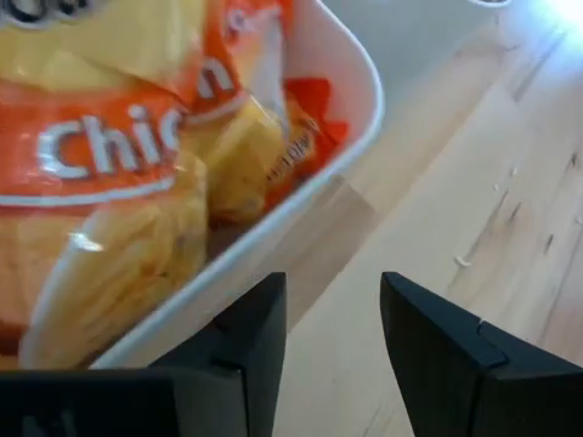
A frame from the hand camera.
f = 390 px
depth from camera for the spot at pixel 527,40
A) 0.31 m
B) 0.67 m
A

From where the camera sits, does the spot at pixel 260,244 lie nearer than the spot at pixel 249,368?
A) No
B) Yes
A

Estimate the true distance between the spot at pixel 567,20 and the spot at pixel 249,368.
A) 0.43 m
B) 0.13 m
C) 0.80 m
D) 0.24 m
A

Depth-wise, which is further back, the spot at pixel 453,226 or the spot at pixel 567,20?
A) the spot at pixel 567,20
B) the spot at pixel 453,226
A

